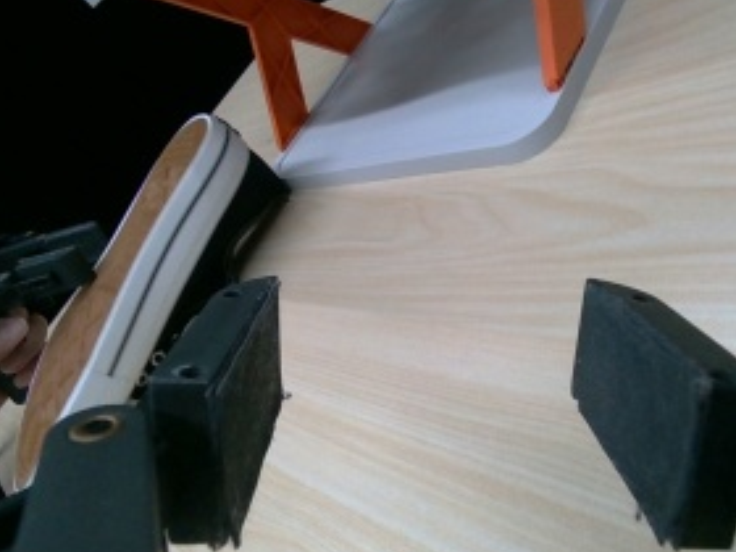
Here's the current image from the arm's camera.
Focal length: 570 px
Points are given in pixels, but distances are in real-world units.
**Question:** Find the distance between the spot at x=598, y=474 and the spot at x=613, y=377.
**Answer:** 3.3 inches

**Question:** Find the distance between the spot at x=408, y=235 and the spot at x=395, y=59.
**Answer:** 7.1 inches

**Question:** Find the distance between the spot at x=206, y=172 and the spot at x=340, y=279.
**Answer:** 4.1 inches

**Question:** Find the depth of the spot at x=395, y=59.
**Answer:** 16.1 inches

